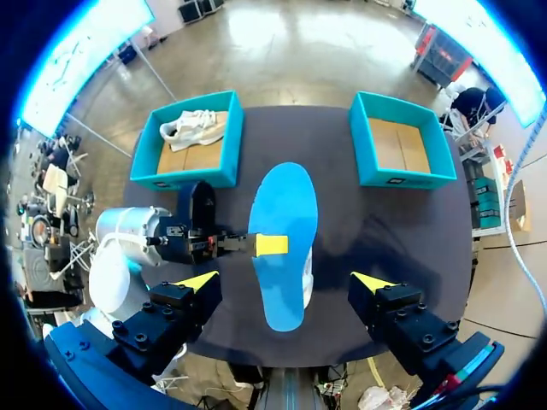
Need depth of the surface at [159, 196] from the camera.
Options: 57.0cm | 122.0cm
57.0cm
Guess how far the surface at [229, 96] is from the lens.
Options: 48.9cm | 68.6cm
48.9cm
Is the surface at [334, 130] at less than 30cm from the camera?
Options: No | Yes
No
What's the depth of the surface at [194, 133] in this frame?
Options: 52.9cm | 109.6cm
52.9cm
